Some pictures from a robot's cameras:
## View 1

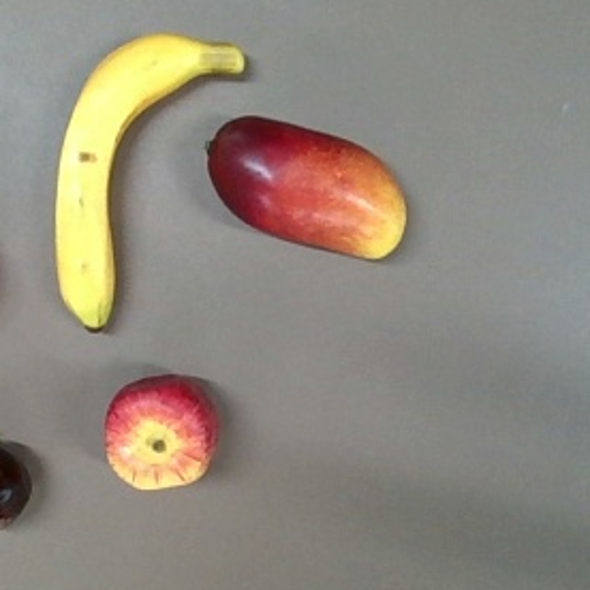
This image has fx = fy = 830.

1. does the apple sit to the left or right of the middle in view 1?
left
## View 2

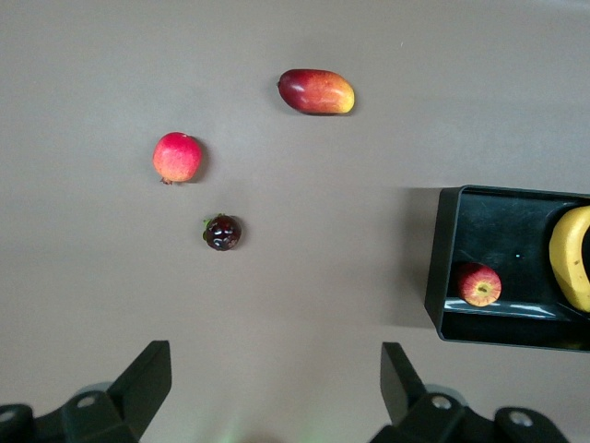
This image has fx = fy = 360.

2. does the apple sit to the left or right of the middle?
right
